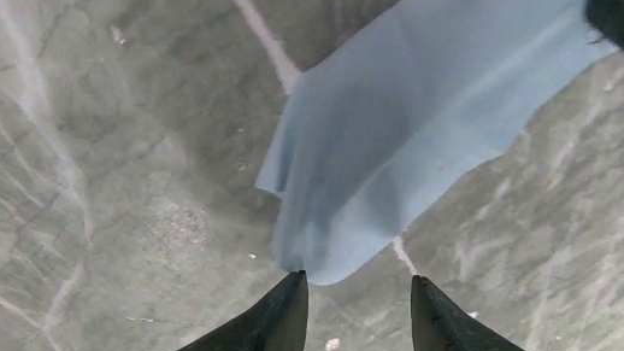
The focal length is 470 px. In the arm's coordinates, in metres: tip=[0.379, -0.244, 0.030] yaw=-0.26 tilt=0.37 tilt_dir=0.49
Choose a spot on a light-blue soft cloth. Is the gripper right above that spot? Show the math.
Light-blue soft cloth: at (431, 89)
Spot straight below the gripper: (353, 253)
Offset right in the picture: about 0.022 m
Offset up in the picture: about 0.058 m
Picture right, in the arm's axes = (cos(yaw), sin(yaw)) = (cos(-0.26), sin(-0.26)) = (0.966, -0.257)
Picture up, in the arm's axes = (-sin(yaw), cos(yaw)) = (0.257, 0.966)
Move = offset right * picture right + offset up * picture up = 0.022 * (0.966, -0.257) + 0.058 * (0.257, 0.966) = (0.036, 0.050) m
New position = tip + move = (0.379, -0.244) + (0.036, 0.050) = (0.415, -0.194) m
Length of the move = sqrt(0.036^2 + 0.050^2) = 0.062 m
Lined up (within 0.02 m)? 0.062 >= 0.02, so no
